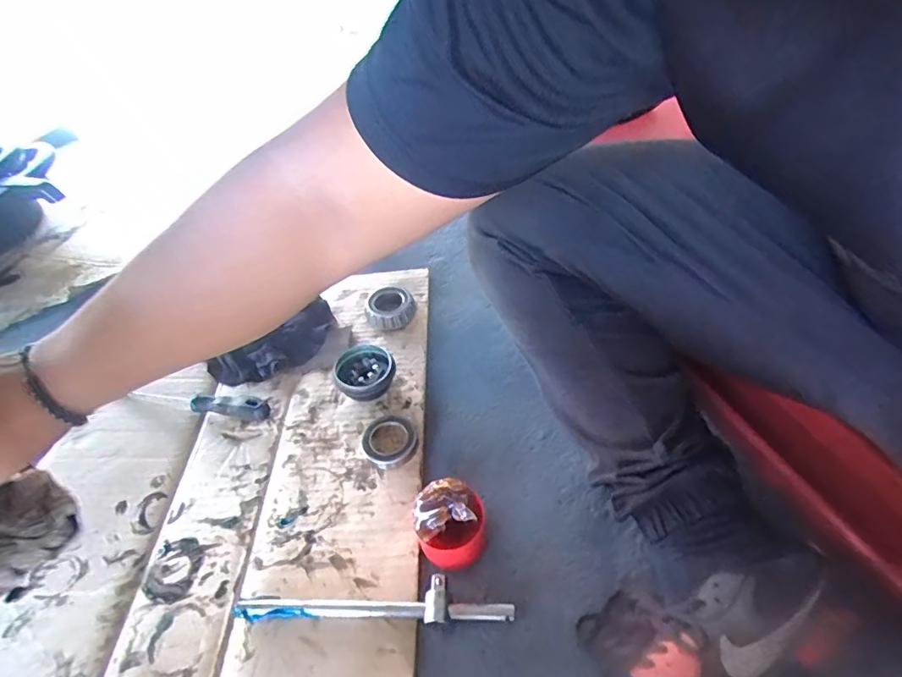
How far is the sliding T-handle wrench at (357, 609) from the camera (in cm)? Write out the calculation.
Edges: (232, 611), (514, 605)
Physical span across the view: about 24.7 cm
Span in the image = sqrt((514 - 232)^2 + (611 - 605)^2) = 282 px
Focal length: about 510 px
Distance from the camera = focal length * physical span / span in the image = 510 * 24.7 / 282 = 44.7 cm
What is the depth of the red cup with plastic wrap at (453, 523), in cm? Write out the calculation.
Edges: (449, 476), (449, 570)
Physical span across the view: about 8.6 cm
Span in the image = 570 - 476 = 94 px
Distance from the camera = focal length * physical span / span in the image = 510 * 8.6 / 94 = 46.7 cm
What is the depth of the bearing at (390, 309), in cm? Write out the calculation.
Edges: (364, 309), (416, 309)
Physical span across the view: about 7.2 cm
Span in the image = 416 - 364 = 52 px
Distance from the camera = focal length * physical span / span in the image = 510 * 7.2 / 52 = 70.6 cm
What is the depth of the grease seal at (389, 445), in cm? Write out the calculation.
Edges: (360, 442), (418, 442)
Physical span across the view: about 6.3 cm
Span in the image = 418 - 360 = 58 px
Distance from the camera = focal length * physical span / span in the image = 510 * 6.3 / 58 = 55.4 cm
